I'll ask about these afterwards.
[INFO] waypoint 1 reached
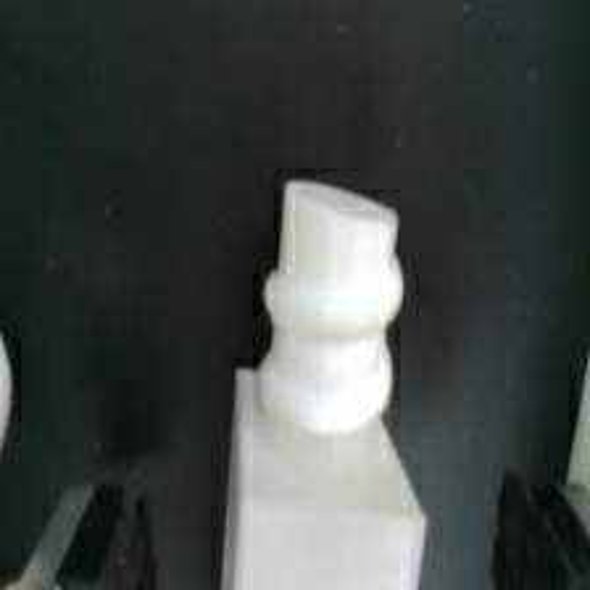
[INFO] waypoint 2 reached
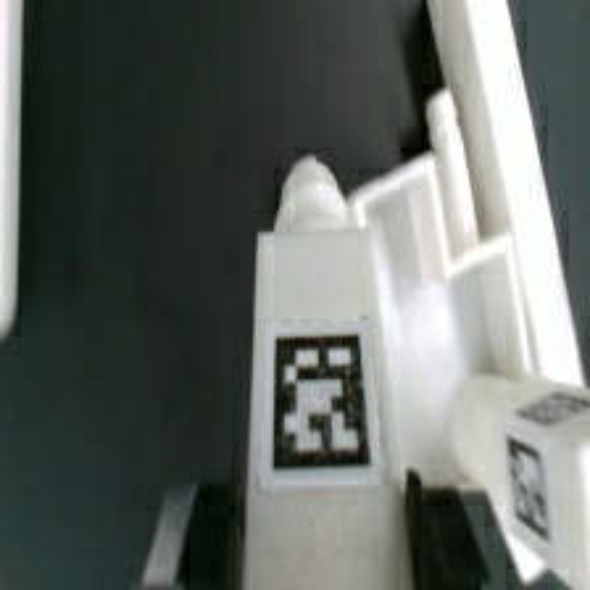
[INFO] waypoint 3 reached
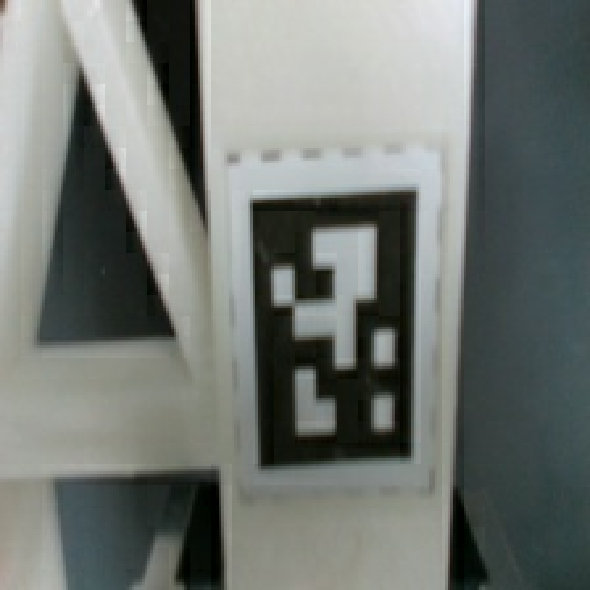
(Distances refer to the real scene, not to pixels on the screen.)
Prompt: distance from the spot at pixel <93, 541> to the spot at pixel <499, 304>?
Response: 5.3 in.

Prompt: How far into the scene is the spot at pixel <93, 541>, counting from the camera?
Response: 5.4 in.

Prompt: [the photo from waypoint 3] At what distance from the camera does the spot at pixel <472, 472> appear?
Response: 5.4 in.

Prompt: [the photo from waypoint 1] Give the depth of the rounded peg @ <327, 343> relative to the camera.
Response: 2.6 in.

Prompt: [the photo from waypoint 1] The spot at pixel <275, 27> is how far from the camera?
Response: 3.3 in.

